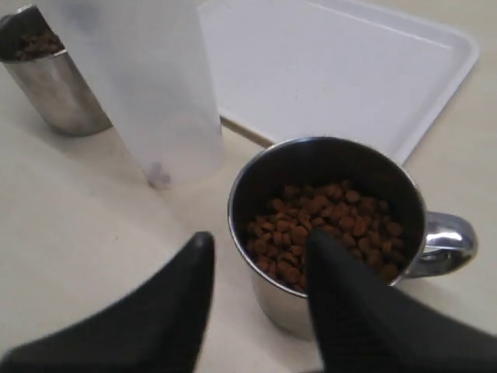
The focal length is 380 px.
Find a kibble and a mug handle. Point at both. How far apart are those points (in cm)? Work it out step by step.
Kibble: pixel (358, 219), depth: about 20.7 cm
Mug handle: pixel (451, 248), depth: about 18.7 cm
Offset across the image: about 4.1 cm
Depth offset = 20.7 - 18.7 = 2.0 cm
Total distance = sqrt(offset across the image^2 + depth offset^2) = sqrt(4.1^2 + 2.0^2) = 4.6 cm
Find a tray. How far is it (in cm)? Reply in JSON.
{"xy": [365, 73], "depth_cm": 35.5}
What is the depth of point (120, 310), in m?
0.072
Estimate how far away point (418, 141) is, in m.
0.292
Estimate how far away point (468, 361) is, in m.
0.051
